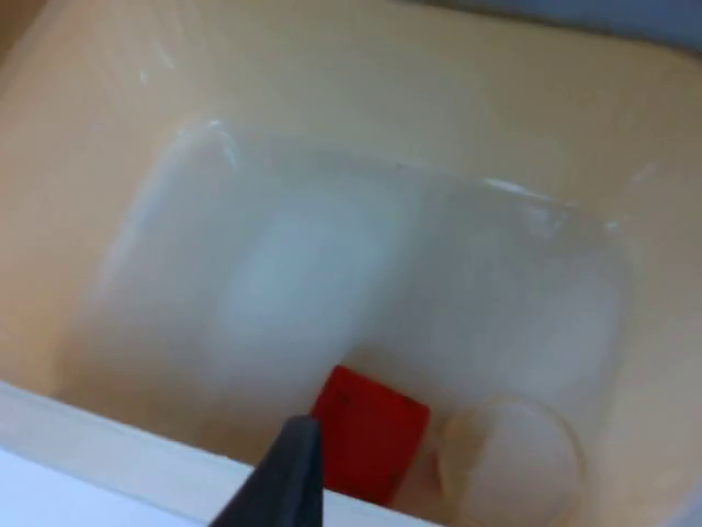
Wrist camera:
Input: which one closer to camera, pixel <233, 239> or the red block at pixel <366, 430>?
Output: red block at pixel <366, 430>
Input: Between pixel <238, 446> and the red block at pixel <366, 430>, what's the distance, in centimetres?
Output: 6.9
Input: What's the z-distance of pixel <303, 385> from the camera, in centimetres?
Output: 36.6
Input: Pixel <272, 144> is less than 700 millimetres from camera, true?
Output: Yep
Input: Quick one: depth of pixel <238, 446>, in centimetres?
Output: 35.3
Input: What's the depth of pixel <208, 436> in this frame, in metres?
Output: 0.356
